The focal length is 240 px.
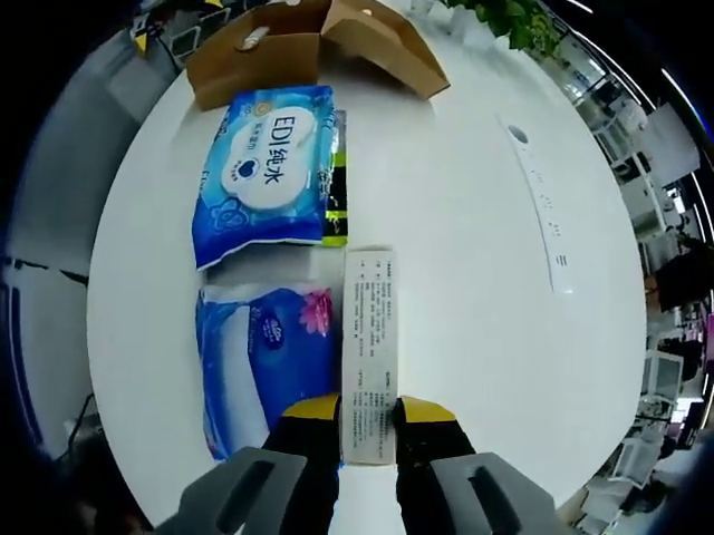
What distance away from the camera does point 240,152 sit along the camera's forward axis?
15.0cm

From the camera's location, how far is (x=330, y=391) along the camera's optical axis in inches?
4.98

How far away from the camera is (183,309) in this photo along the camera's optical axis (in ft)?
0.499

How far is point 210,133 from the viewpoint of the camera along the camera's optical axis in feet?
0.588

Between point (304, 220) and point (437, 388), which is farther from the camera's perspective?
point (437, 388)

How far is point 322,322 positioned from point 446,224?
14.4 centimetres

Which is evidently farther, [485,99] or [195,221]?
[485,99]

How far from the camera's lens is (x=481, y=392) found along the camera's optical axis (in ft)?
0.608

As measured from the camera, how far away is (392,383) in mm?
108

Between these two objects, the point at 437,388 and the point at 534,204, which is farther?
the point at 534,204

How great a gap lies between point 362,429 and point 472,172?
10.33 inches

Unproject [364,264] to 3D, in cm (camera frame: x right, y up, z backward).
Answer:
(-0.2, 1.1, -11.7)

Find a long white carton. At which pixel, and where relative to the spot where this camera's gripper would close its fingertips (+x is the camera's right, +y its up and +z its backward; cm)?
(368, 351), offset (-1.1, 2.4, 1.8)

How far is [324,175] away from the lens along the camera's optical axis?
14.9 centimetres

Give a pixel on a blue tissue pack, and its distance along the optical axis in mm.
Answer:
[259,362], 104 mm

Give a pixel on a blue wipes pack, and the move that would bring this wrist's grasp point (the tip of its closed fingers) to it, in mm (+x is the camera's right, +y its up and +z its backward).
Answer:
(266, 167), offset (-88, 144, -22)

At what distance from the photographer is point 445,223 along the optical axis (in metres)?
0.205

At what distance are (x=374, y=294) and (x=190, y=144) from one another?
10.54 inches

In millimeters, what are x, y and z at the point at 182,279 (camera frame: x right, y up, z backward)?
(-157, 6, -156)

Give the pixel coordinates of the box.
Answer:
[307,45]

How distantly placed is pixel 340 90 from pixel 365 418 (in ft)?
1.070

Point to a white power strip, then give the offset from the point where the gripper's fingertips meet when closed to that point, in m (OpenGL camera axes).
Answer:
[542, 212], offset (0.220, 0.154, -0.112)
